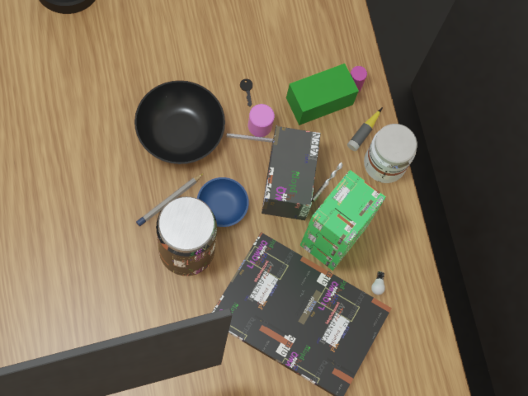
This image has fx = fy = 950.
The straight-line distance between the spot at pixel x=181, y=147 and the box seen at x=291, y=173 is 0.2 meters.
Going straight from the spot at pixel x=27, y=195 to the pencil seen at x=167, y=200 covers 0.2 meters.
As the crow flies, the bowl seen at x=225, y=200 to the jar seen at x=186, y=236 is 0.2 meters.
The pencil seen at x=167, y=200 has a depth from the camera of 1.5 meters.
